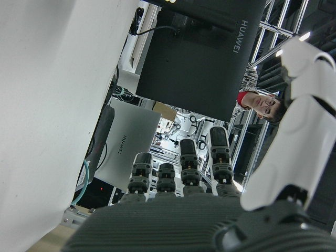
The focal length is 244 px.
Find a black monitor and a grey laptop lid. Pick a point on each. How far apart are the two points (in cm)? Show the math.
Black monitor: pixel (210, 47), depth: about 76.0 cm
Grey laptop lid: pixel (128, 144), depth: about 91.0 cm
Gap in the image plane: about 41.9 cm
Depth gap = 91.0 - 76.0 = 15.0 cm
Straight-line distance = sqrt(gap in the image plane^2 + depth gap^2) = sqrt(41.9^2 + 15.0^2) = 44.5 cm
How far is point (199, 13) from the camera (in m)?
0.684
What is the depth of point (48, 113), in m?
0.325
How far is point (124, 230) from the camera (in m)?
0.076
